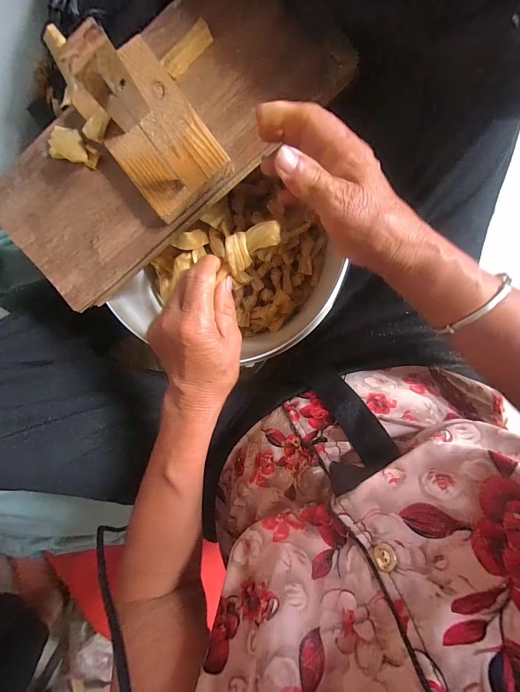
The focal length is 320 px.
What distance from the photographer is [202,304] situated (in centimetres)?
24.3

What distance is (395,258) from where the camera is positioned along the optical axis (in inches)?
9.24

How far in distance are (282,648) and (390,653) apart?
2.19 inches

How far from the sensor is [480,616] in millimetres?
151

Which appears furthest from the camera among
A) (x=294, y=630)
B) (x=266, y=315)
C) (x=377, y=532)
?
(x=266, y=315)

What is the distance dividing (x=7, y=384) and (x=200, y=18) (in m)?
0.412

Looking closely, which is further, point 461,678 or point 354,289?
point 354,289

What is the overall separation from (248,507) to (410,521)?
0.157m

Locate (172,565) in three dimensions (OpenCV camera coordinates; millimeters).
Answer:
(-77, 194, 282)

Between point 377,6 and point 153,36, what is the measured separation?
209 mm

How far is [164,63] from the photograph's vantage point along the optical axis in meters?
0.314

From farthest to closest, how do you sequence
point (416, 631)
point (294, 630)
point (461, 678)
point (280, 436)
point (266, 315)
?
point (266, 315), point (280, 436), point (294, 630), point (416, 631), point (461, 678)

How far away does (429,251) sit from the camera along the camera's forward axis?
230 millimetres

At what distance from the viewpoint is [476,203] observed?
316 mm

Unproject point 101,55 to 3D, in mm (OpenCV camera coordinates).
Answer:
(-105, -192, 212)

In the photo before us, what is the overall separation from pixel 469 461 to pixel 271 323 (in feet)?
1.128

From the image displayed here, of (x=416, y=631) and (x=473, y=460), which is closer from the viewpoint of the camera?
(x=416, y=631)

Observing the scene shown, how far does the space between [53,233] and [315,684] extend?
1.407 feet

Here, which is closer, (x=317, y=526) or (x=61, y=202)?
(x=317, y=526)

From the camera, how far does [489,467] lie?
0.184 metres

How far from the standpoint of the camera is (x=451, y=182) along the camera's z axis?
0.305m

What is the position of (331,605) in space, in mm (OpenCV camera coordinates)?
(43, 156, 192)

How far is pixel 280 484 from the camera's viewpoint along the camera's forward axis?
10.89 inches
